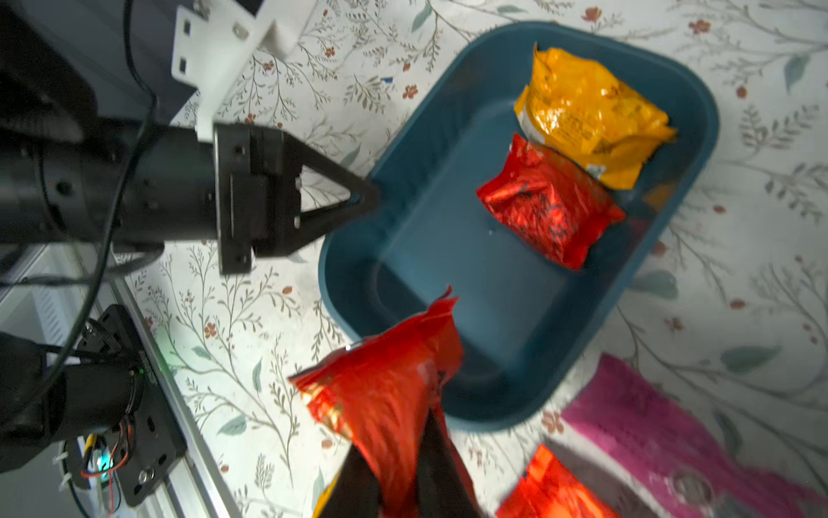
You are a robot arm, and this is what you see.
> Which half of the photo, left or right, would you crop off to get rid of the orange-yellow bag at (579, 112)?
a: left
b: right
b
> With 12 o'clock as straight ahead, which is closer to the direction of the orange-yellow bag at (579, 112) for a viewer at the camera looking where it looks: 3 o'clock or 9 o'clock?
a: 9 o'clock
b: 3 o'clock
b
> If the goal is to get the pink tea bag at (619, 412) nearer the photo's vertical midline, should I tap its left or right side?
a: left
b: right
b
